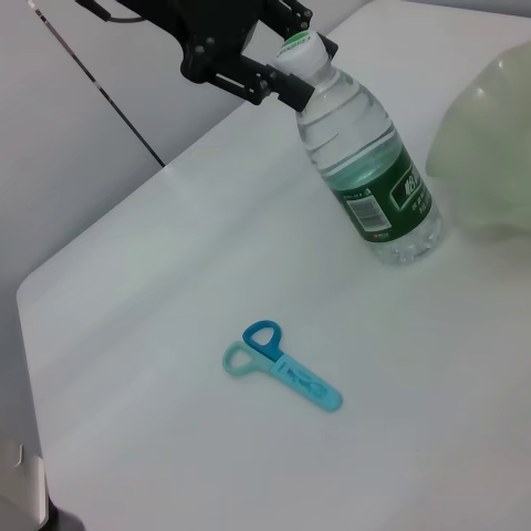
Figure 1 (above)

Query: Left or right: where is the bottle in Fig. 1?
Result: right
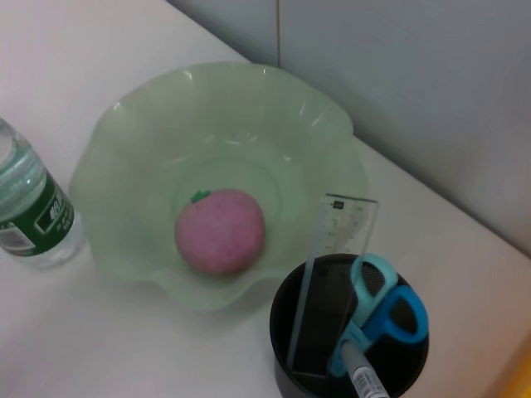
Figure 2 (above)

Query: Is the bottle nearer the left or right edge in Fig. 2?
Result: left
